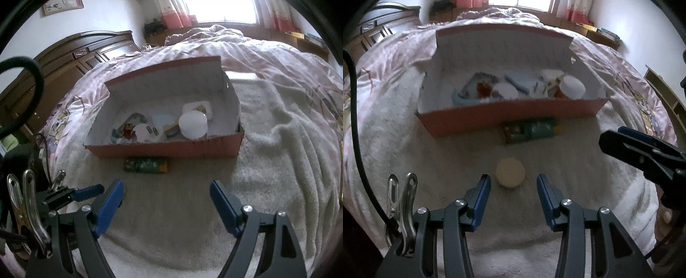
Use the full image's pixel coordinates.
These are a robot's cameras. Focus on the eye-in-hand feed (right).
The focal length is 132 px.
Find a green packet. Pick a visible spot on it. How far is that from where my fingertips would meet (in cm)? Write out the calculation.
Where the fingertips would meet: pixel (514, 178), depth ≈ 13.1 cm
Green packet: pixel (531, 129), depth ≈ 16.1 cm
Forward = object depth - fingertip depth = 16.1 - 13.1 = 3.0 cm
Right of the fingertips ≈ 2.1 cm
Down from the fingertips ≈ -5.2 cm
Distance = √(forward² + right² + down²) = √(3.0² + 2.1² + (-5.2)²) = 6.4 cm
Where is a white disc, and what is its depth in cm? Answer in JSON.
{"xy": [506, 91], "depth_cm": 17.8}
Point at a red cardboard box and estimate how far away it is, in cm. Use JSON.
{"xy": [510, 119], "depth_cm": 15.5}
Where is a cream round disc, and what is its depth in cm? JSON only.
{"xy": [510, 175], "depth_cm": 13.2}
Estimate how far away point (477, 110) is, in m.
0.124
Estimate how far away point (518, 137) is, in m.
0.155
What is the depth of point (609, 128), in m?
0.207
